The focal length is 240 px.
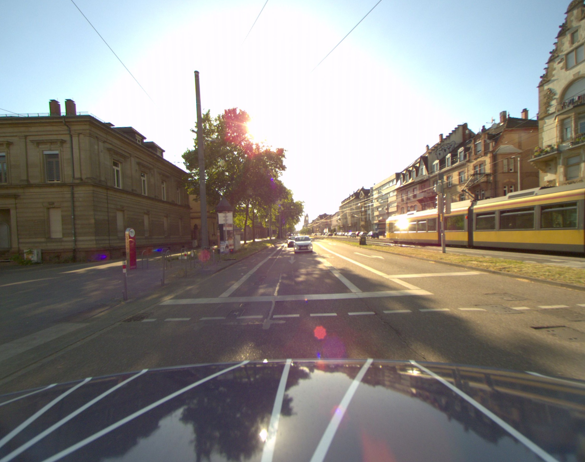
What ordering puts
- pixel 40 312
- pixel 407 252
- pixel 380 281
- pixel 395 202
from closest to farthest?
1. pixel 40 312
2. pixel 380 281
3. pixel 407 252
4. pixel 395 202

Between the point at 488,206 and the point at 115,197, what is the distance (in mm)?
26105

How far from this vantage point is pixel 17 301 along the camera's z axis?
21.5ft

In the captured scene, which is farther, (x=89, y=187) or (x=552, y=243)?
(x=89, y=187)

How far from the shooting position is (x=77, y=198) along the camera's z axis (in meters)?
16.2

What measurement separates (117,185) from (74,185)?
3.68 meters

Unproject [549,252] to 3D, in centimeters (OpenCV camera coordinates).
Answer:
(1227, 106, 1157)

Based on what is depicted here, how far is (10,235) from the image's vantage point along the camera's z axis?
17.4 meters

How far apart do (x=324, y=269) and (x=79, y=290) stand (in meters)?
9.21

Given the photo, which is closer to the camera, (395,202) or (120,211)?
(120,211)

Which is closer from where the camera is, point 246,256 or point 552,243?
point 552,243

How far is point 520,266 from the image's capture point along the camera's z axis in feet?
28.0

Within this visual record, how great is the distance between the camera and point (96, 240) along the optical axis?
16369 millimetres

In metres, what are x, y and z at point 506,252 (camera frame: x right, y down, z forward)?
(12.83, 1.33, 14.49)

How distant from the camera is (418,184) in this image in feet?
166

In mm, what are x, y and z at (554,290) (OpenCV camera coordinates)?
(6282, 1438, 5789)

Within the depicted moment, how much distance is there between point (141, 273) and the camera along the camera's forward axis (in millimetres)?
11124

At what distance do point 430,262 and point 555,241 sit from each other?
19.8ft

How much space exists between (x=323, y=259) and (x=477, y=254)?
9176 millimetres

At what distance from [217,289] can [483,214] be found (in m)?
16.9

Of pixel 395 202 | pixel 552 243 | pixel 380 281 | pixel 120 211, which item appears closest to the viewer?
pixel 380 281

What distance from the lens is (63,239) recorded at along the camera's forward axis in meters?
16.1

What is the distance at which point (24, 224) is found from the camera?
16.2 m
